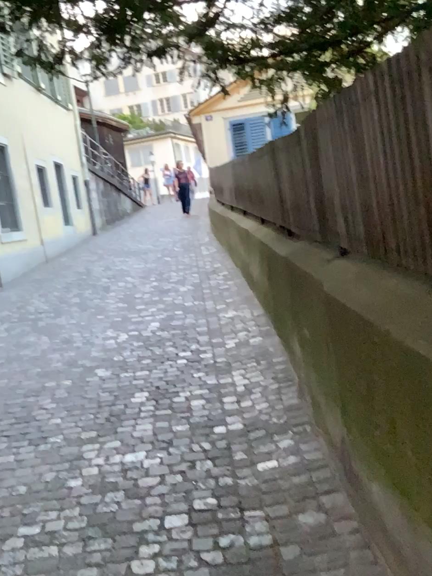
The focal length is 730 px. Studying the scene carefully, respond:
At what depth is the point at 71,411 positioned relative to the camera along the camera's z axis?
14.4 feet

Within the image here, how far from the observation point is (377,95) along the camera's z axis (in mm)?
2179

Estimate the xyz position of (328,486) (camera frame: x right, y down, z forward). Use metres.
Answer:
(0.46, 0.82, 3.00)

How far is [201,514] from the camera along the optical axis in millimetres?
2924

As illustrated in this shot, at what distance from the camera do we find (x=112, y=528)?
2884mm

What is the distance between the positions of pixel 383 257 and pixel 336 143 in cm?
56

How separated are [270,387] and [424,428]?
264cm

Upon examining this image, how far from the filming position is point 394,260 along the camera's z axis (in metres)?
2.44

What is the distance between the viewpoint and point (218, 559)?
2.59 metres

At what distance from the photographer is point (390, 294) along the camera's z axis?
2.24m

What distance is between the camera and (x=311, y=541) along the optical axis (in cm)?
262

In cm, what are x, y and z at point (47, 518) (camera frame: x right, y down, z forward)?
(-71, 96, 302)

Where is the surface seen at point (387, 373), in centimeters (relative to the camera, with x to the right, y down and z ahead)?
(48, 24, 206)

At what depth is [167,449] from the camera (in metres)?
3.63
